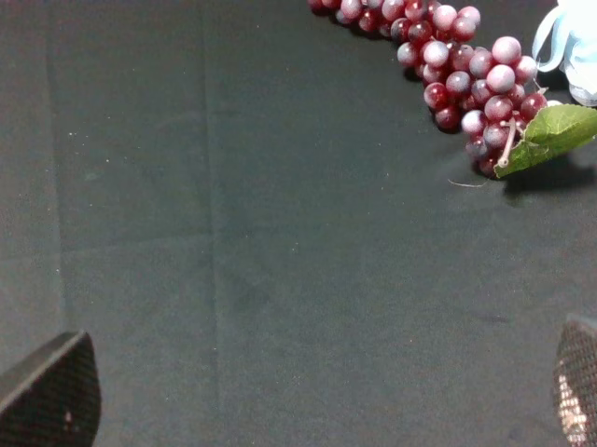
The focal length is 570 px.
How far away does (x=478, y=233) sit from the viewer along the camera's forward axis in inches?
15.81

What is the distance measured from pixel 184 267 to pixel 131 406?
9.4cm

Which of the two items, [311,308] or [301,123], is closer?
[311,308]

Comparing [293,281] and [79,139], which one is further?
[79,139]

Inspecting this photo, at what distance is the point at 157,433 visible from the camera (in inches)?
13.11

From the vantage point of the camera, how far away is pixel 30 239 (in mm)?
400

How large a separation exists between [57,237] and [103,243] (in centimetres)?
3.3

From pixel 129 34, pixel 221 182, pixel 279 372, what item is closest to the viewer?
pixel 279 372

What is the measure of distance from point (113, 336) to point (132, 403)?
0.150 ft

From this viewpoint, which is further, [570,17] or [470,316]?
[570,17]

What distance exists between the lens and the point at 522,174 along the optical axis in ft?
1.401

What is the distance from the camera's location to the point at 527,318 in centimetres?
36.9

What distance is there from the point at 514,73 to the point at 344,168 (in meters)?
0.135

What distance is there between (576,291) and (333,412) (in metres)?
0.180

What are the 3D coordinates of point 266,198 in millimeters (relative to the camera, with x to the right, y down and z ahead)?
(-23, -16, 417)

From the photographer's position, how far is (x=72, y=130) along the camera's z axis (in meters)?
0.450

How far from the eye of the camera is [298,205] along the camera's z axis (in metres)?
0.414

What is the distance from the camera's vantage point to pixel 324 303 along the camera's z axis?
0.375m

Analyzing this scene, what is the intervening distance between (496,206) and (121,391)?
0.283 metres

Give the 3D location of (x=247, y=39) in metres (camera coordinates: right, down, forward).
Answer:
(-0.044, -0.159, 0.502)

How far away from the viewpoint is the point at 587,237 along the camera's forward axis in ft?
1.313

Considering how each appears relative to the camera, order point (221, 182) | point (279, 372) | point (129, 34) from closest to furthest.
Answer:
point (279, 372), point (221, 182), point (129, 34)

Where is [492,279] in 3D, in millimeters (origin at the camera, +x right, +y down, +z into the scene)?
(131, 40, 383)
